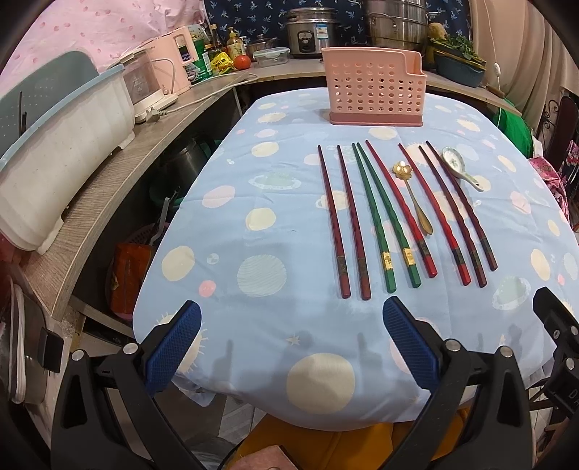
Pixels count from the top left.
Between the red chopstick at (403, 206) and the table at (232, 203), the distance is eight inches.
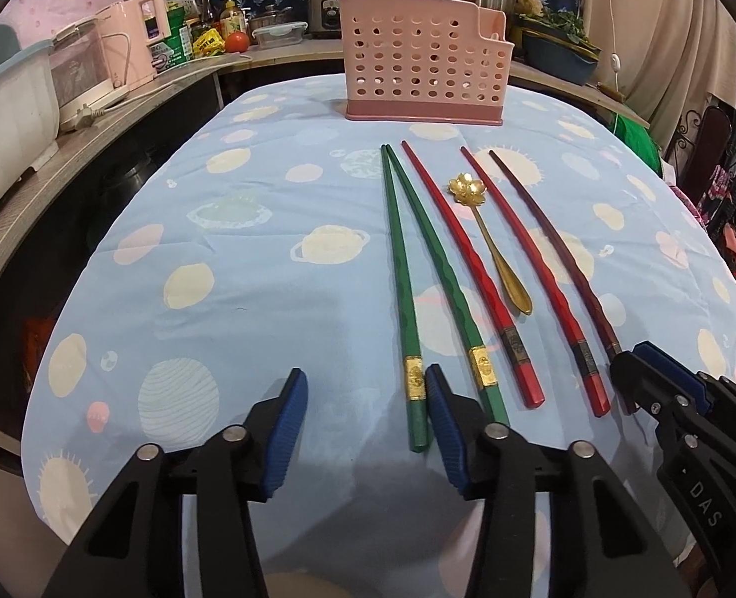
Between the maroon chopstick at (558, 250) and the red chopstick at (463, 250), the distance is three inches.
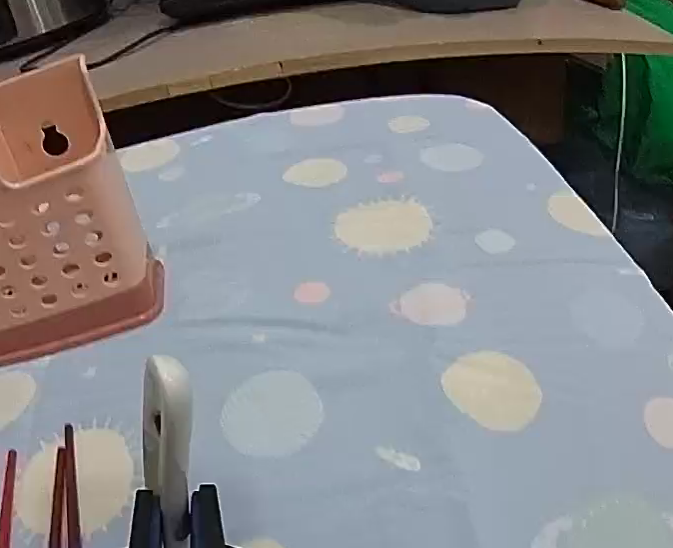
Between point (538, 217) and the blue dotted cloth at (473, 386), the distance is six inches.
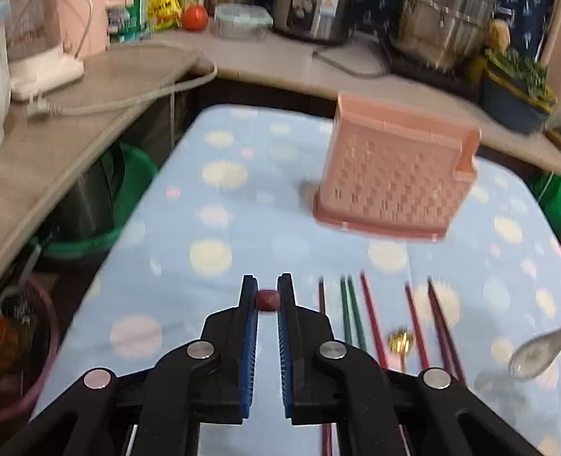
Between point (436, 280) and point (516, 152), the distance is twenty-one inches.
